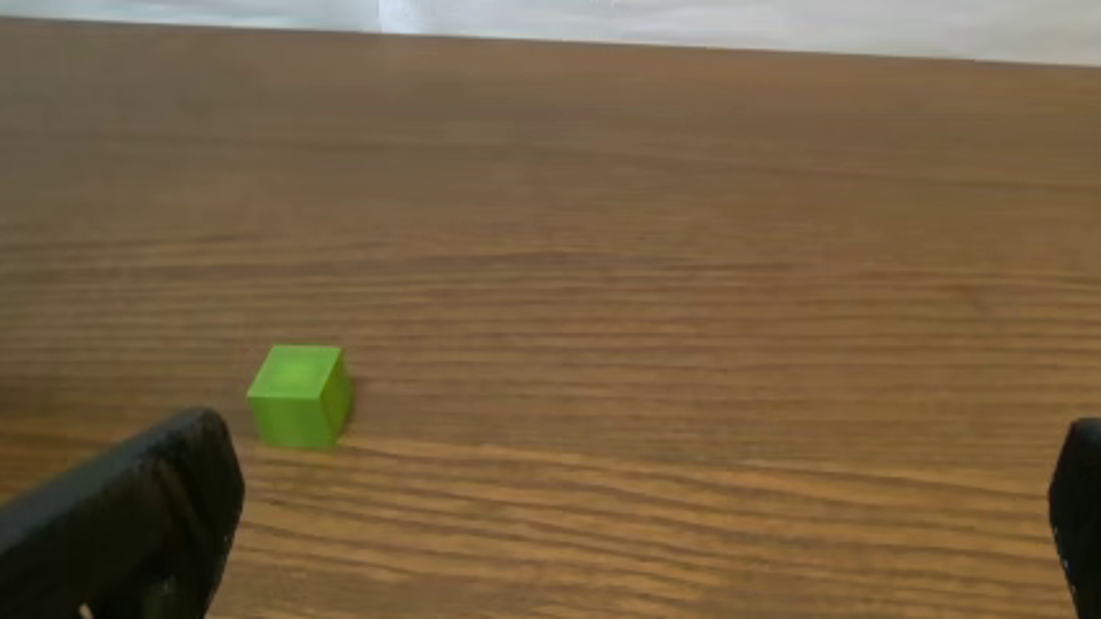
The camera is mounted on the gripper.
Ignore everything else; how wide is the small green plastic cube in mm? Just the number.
36
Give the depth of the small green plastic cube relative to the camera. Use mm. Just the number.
300
